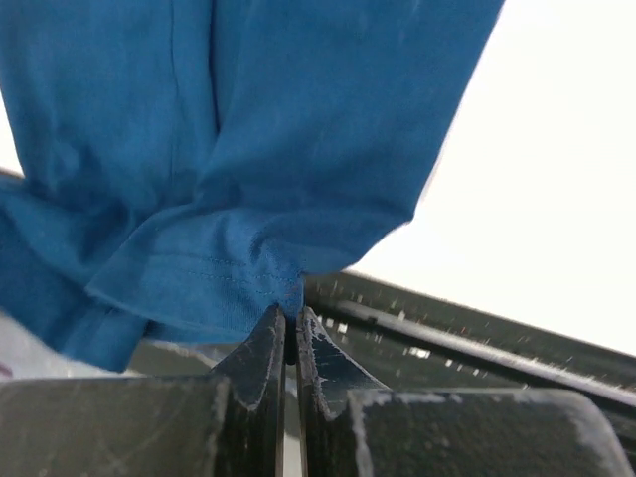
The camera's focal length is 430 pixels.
Length of the straight line joining the cloth at (x=217, y=148) and the surface at (x=69, y=109)?
(A) 7.4 inches
(B) 1.6 inches
(C) 3.5 inches
C
Please tell me the depth of the cloth at (x=217, y=148) as seen from the camera.
(A) 7.5 inches
(B) 3.6 inches
A
Depth to the surface at (x=367, y=293), please.
(A) 5.1 inches
(B) 3.0 inches
(C) 8.9 inches
(D) 1.7 inches
C
5 inches: is the surface at (x=366, y=350) farther than that from the camera?
(A) No
(B) Yes
B
Please estimate how far the surface at (x=302, y=159) lies from the surface at (x=367, y=293).
(A) 1.4 inches
(B) 1.0 inches
(C) 2.1 inches
(D) 3.2 inches
D
So how far is the surface at (x=366, y=350) from the surface at (x=199, y=192)?
(A) 10.4 inches
(B) 2.4 inches
(C) 5.0 inches
C
